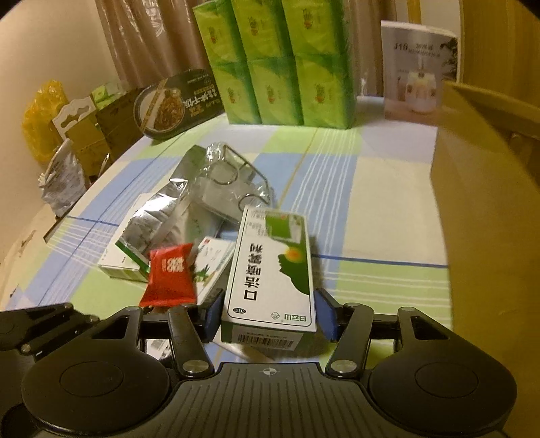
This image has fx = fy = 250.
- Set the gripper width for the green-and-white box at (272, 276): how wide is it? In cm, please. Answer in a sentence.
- Measured across, the green-and-white box at (272, 276) comes to 4.7cm.
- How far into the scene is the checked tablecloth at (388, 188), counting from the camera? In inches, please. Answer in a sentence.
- The camera is separated from the checked tablecloth at (388, 188) by 10.5in.
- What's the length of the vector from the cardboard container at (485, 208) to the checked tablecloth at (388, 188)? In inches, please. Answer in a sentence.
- The estimated distance from the checked tablecloth at (388, 188) to the cardboard container at (485, 208) is 6.2in.
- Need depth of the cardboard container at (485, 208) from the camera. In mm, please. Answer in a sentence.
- The cardboard container at (485, 208) is at a depth of 114mm.
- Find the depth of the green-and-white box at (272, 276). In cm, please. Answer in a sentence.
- The green-and-white box at (272, 276) lies at roughly 14.1cm from the camera.
